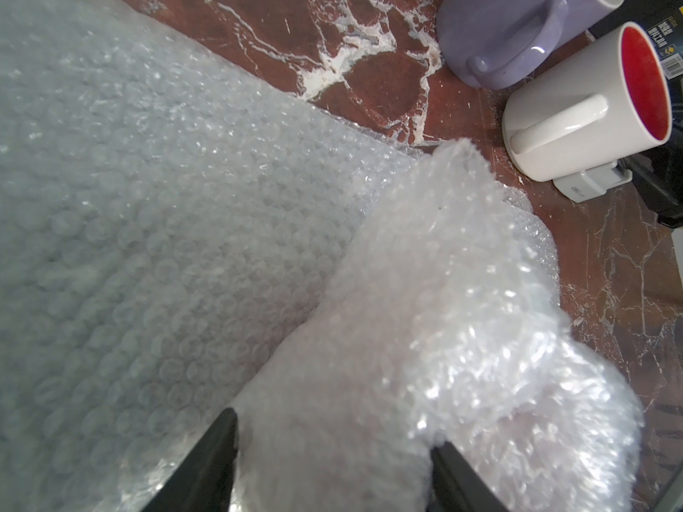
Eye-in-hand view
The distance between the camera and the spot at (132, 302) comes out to 11.1 cm.
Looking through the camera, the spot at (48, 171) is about 9.8 cm away.
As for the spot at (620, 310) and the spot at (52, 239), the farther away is the spot at (620, 310).
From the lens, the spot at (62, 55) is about 10.4 cm away.
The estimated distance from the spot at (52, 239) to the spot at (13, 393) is 5.1 cm.
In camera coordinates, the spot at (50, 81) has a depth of 10.1 cm.
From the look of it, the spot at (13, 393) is 9.0 cm from the camera.
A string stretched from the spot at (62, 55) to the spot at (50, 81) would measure 1.2 cm.
